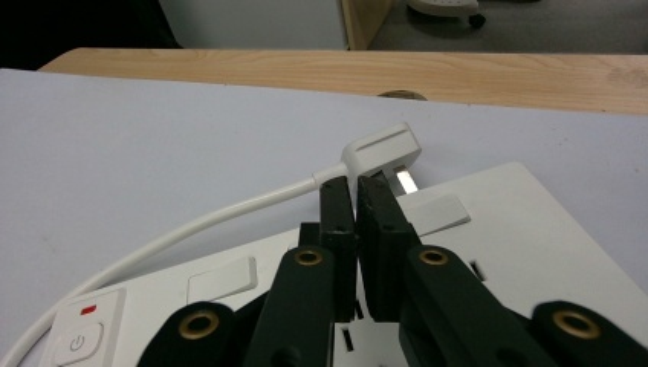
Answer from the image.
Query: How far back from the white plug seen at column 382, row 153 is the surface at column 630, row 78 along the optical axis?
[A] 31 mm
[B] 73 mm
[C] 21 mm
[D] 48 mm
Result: B
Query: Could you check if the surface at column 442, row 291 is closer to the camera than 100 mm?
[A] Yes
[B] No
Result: A
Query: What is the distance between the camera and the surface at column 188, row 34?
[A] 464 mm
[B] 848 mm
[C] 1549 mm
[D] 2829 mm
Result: C
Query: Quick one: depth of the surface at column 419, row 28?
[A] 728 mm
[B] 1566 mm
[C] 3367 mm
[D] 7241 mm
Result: B
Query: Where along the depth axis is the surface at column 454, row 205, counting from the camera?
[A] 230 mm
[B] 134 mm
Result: B
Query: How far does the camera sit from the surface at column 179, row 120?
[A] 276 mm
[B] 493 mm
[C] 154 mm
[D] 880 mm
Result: A
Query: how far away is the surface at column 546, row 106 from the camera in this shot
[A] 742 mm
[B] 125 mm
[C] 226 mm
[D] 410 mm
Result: C
